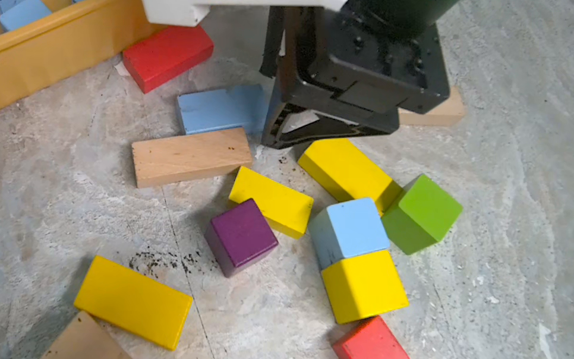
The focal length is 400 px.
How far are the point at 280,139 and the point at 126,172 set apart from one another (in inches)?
3.96

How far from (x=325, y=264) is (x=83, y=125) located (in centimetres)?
17.9

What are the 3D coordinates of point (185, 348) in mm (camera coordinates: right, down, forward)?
(-58, 89, 218)

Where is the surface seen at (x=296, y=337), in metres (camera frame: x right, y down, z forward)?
(0.003, 0.086, 0.240)

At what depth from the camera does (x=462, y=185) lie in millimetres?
319

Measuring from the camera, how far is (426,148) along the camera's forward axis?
323 mm

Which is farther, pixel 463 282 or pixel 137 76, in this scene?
pixel 463 282

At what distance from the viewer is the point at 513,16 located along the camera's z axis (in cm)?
40.8

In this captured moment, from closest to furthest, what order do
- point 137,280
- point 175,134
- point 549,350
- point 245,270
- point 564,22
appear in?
point 137,280, point 245,270, point 175,134, point 549,350, point 564,22

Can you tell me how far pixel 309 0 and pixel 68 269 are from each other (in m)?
0.18

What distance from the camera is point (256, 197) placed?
9.92 inches

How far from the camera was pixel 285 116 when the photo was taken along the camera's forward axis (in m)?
0.22

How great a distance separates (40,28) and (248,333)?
0.652ft

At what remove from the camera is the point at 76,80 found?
0.850ft

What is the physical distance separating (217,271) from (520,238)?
20.9 cm

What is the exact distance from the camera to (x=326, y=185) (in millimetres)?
279

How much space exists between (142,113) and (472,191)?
0.24 m

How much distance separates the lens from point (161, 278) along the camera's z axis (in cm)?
22.8

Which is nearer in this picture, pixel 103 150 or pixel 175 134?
pixel 103 150

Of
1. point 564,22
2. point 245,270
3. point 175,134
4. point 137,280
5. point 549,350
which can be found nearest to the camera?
point 137,280

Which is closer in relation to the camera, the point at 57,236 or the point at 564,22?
the point at 57,236

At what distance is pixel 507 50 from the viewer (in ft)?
1.27

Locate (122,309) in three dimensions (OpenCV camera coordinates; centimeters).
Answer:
(-8.9, 6.6, 20.1)
